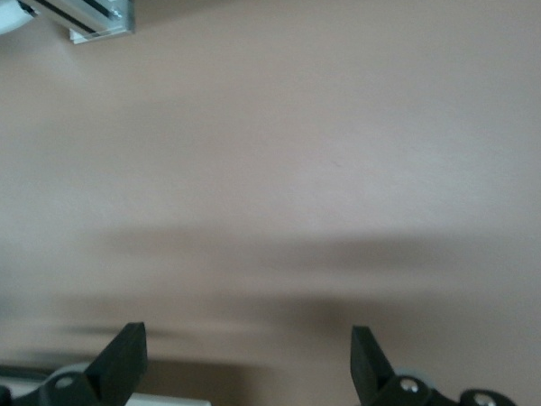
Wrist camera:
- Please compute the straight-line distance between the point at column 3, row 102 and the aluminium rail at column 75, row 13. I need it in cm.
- approx. 18.6 centimetres
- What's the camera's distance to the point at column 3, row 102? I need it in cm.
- approx. 46.7 centimetres
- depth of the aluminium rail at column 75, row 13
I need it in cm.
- approx. 37.5 centimetres
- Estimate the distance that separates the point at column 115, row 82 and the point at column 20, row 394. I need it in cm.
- approx. 36.0 centimetres
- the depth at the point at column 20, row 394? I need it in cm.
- approx. 37.3 centimetres
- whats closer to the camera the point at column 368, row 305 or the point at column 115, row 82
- the point at column 368, row 305
